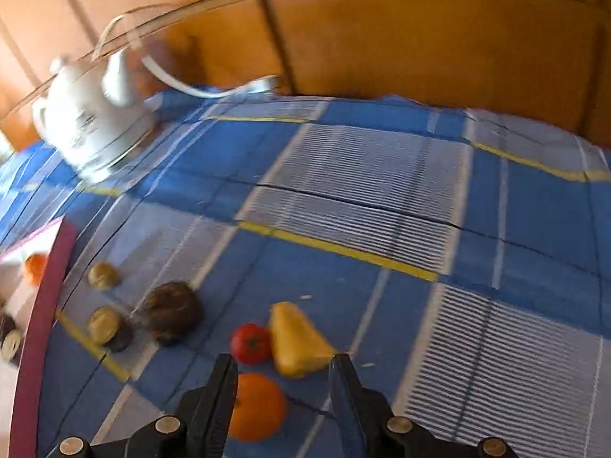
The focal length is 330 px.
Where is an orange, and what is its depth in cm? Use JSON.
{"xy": [258, 416], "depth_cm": 15.7}
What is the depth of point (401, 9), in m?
0.242
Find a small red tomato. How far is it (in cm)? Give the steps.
Location: (249, 341)
Endpoints: (250, 323), (250, 364)
Apparent span = 364 - 323 = 41 px
True span ≈ 2.5 cm
Depth = focal length × true span / apparent span = 330 × 2.5 / 41 = 20.1 cm
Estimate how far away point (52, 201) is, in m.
0.435
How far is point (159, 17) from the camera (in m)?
0.359
